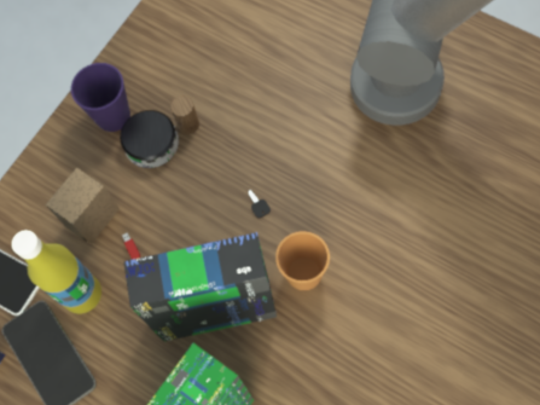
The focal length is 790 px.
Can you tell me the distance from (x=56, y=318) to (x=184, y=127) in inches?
13.32

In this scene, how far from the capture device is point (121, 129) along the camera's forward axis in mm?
1191

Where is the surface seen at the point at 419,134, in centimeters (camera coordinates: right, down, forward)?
(22.4, -10.1, 119.0)

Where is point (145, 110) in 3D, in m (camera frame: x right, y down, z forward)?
(-0.190, -0.140, 1.200)

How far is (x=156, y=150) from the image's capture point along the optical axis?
3.842ft

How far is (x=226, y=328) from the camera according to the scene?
1.101 metres

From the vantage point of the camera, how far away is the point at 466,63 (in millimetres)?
1228

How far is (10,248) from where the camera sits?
1.167 metres

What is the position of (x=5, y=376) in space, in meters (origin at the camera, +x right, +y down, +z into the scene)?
(-0.372, 0.245, 1.097)

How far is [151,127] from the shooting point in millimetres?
1186

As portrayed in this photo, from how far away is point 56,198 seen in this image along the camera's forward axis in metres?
1.092

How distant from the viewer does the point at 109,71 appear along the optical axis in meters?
1.175

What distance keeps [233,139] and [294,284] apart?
263 millimetres

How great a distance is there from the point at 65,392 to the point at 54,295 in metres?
0.146

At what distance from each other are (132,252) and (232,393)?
322 mm

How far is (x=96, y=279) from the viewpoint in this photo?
1117 millimetres
